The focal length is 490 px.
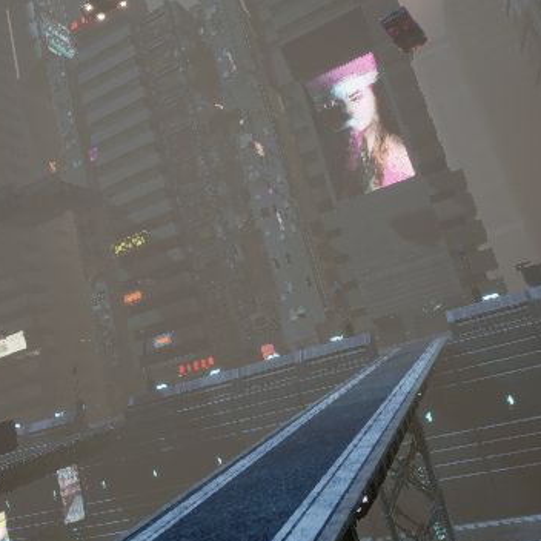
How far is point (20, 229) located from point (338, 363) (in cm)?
4624

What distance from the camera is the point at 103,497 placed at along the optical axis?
154 ft

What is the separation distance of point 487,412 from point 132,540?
3131 centimetres

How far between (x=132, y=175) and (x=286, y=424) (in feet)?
157

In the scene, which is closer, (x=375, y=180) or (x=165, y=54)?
(x=165, y=54)

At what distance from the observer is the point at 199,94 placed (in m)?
59.8

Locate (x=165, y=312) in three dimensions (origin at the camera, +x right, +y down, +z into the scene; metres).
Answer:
(-11.97, 4.58, 56.58)

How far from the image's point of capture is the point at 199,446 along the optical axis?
43348mm

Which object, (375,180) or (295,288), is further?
(375,180)

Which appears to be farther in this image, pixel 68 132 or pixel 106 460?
pixel 68 132

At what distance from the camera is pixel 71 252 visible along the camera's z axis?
255 feet

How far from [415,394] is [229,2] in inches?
2246

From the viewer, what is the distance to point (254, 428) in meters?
41.7

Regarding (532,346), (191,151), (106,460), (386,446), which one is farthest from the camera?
(191,151)

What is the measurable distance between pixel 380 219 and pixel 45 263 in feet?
162

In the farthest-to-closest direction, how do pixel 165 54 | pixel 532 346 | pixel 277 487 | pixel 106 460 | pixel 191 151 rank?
1. pixel 165 54
2. pixel 191 151
3. pixel 106 460
4. pixel 532 346
5. pixel 277 487

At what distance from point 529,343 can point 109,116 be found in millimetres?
53085

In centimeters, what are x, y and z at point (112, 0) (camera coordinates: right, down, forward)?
(-1426, -2448, 4275)

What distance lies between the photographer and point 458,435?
35.7m

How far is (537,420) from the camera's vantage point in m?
33.9

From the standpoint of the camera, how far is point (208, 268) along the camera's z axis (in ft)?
191

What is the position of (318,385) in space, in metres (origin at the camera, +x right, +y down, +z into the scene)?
(3.82, 8.86, 39.60)

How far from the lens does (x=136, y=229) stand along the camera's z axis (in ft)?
194
